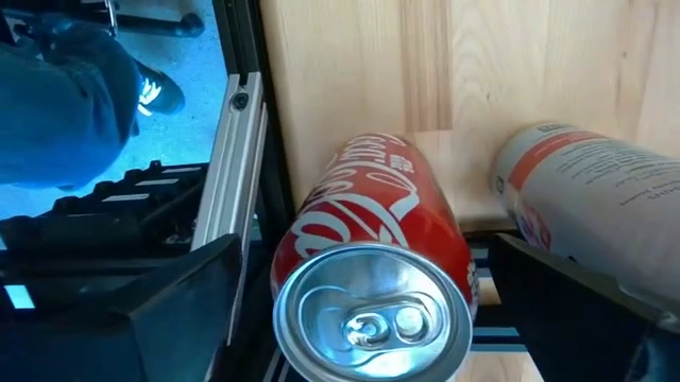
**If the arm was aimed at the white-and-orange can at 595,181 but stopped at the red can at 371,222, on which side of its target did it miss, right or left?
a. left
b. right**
a

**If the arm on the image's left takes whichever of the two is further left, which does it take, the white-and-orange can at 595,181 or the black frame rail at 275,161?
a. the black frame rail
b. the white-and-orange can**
a

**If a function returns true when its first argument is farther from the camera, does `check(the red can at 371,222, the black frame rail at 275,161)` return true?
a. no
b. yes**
a

